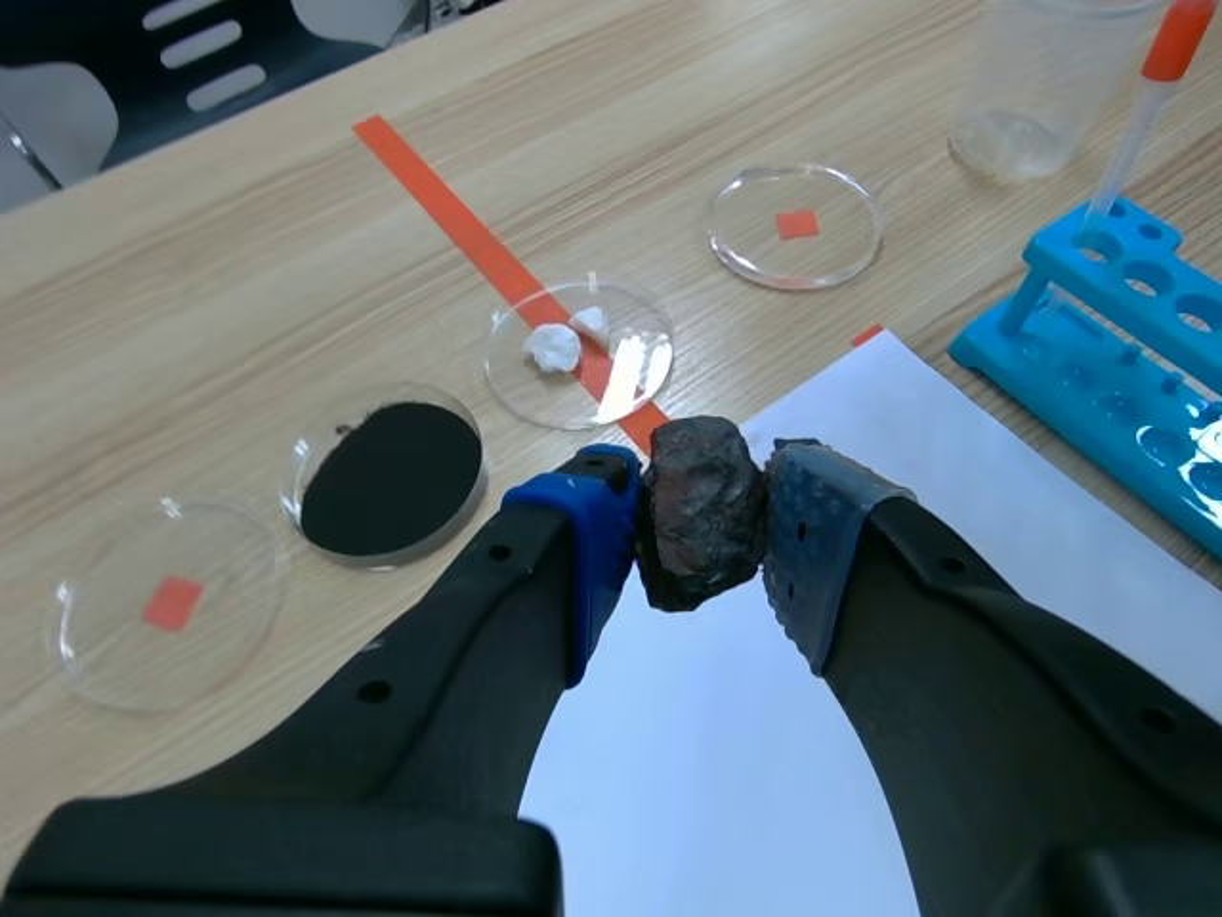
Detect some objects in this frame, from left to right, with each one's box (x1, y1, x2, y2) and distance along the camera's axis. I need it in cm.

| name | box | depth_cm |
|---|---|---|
| black chair | [0, 0, 380, 170] | 86.9 |
| clear petri dish | [53, 499, 281, 711] | 30.6 |
| orange tape strip | [143, 575, 204, 632] | 30.5 |
| clear petri dish | [281, 382, 487, 569] | 32.9 |
| orange tape strip | [353, 117, 666, 455] | 39.5 |
| clear petri dish | [485, 273, 674, 430] | 35.3 |
| white paper sheet | [521, 334, 1222, 917] | 26.3 |
| white cotton ball | [523, 323, 582, 373] | 34.8 |
| white cotton ball | [569, 306, 609, 348] | 35.7 |
| clear petri dish | [708, 164, 882, 290] | 40.0 |
| orange tape strip | [777, 210, 819, 241] | 40.2 |
| blue test tube rack | [949, 199, 1222, 558] | 33.6 |
| clear plastic cup | [951, 0, 1169, 181] | 36.5 |
| dropper with orange bulb | [1086, 0, 1218, 225] | 27.0 |

